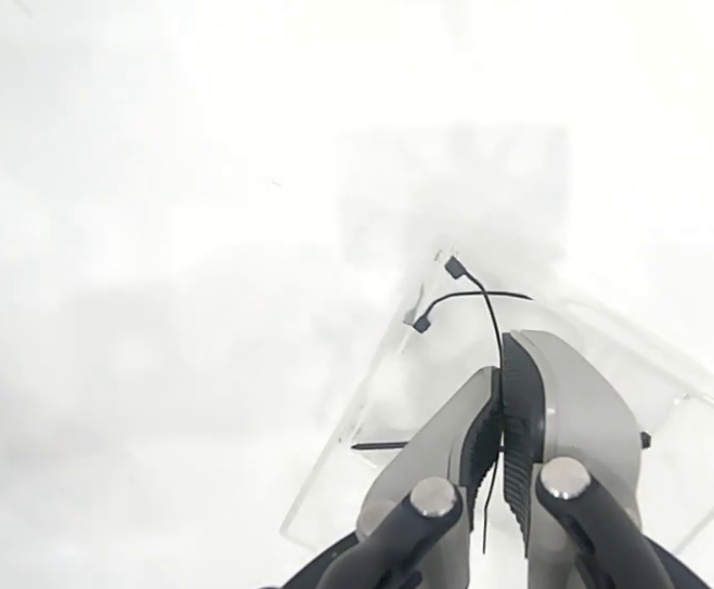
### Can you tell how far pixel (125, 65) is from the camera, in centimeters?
16.7 cm

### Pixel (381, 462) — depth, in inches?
6.7 in

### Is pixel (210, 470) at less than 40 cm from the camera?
Yes

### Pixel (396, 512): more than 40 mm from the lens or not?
Yes

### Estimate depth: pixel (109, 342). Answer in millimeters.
194 mm

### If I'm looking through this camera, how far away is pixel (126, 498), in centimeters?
21.0 cm

